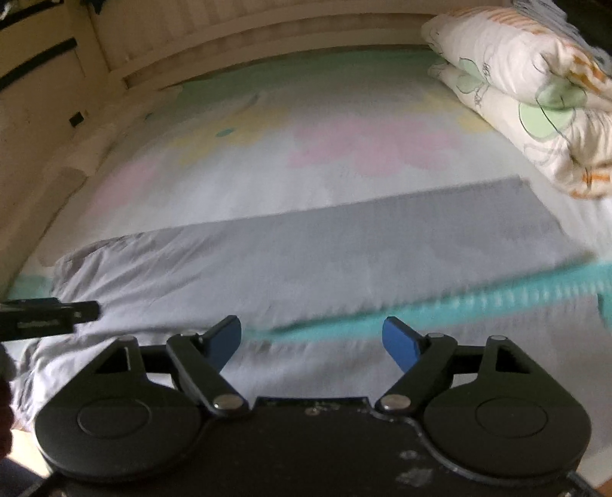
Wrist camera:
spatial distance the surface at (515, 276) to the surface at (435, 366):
12.5 inches
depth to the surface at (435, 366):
2.9 inches
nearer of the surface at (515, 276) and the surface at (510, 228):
The surface at (515, 276)
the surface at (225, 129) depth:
28.1 inches
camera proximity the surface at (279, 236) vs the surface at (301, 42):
The surface at (279, 236)
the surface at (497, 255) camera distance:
12.8 inches
